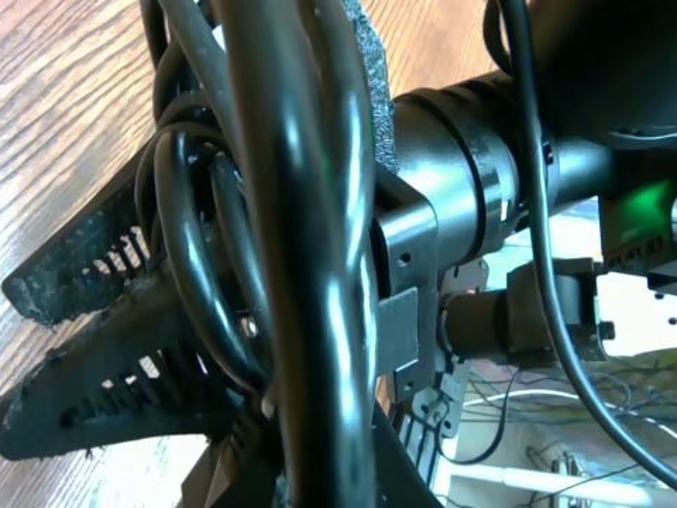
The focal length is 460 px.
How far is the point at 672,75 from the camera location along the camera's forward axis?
0.10 metres

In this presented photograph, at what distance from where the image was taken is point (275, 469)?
6.3cm

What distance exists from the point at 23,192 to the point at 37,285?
15.4 cm

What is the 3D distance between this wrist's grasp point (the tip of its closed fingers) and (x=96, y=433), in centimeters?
6.0

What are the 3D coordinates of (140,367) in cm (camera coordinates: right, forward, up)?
(-4.5, 10.4, -2.6)

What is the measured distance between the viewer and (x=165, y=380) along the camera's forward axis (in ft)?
0.36

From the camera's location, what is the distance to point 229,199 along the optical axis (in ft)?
0.32

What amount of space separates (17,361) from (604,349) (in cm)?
36.4

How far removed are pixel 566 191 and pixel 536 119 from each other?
3.1cm

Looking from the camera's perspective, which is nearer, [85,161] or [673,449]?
[85,161]

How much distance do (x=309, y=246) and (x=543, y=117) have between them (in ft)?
0.34

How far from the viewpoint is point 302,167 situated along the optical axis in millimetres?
54

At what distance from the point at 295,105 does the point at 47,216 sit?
0.868 ft

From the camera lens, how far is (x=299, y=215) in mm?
55

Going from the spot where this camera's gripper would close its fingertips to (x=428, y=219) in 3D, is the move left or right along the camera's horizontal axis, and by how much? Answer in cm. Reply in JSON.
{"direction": "right", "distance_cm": 1.9}

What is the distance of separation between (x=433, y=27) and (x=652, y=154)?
0.53 m

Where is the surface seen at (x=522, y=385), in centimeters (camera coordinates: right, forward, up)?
(56.9, 141.2, -40.8)

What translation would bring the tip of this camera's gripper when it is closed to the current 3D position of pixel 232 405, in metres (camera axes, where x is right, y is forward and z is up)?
(-0.027, 0.023, -0.005)

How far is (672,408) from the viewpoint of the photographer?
115.1 cm

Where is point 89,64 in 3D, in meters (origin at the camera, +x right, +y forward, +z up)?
(-0.161, 0.295, 0.123)

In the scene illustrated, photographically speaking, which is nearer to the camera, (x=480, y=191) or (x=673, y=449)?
(x=480, y=191)

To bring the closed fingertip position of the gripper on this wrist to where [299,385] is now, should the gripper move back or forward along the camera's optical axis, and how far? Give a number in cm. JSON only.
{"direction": "back", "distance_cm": 3.8}

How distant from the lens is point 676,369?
118.5 centimetres

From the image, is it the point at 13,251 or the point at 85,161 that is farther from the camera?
the point at 85,161

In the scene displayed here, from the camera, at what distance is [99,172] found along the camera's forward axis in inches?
11.27

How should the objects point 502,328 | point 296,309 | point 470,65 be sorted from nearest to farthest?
point 296,309
point 502,328
point 470,65

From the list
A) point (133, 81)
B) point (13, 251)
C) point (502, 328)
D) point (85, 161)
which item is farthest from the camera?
point (502, 328)
